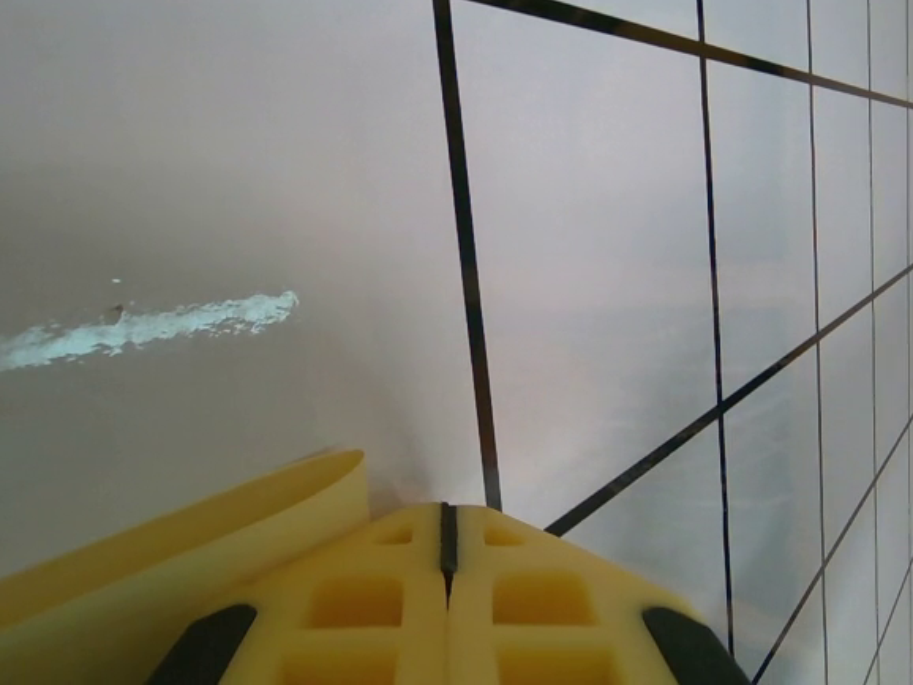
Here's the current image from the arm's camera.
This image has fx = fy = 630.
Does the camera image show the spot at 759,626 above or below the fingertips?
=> Below.
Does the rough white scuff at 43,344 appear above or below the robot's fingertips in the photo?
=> Above.
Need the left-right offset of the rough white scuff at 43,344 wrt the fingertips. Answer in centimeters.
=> Left by 4.0 cm.
